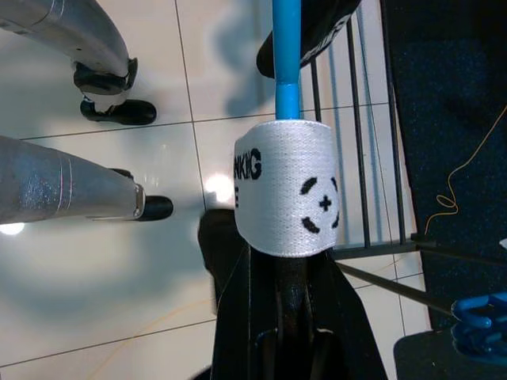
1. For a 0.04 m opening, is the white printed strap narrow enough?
yep
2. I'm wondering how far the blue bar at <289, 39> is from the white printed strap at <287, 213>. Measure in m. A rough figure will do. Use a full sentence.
The straight-line distance between the white printed strap at <287, 213> and the blue bar at <289, 39> is 0.05 m.
